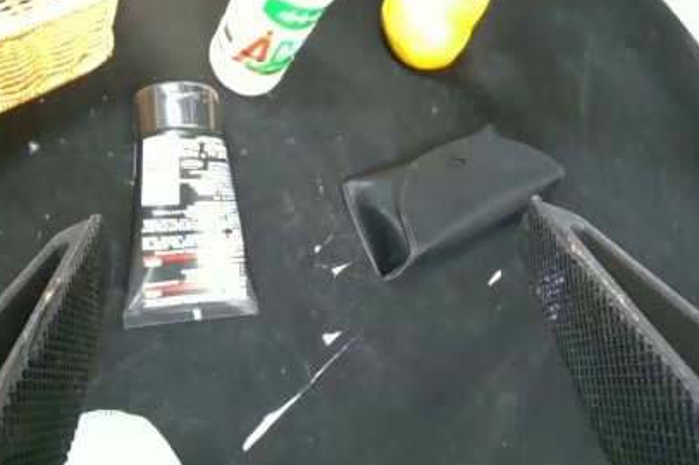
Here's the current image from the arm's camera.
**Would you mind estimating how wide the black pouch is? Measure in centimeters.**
6.7

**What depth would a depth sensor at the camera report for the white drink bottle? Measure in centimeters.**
30.8

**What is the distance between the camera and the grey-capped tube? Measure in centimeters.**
29.7

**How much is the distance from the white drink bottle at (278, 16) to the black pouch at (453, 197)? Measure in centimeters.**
16.6

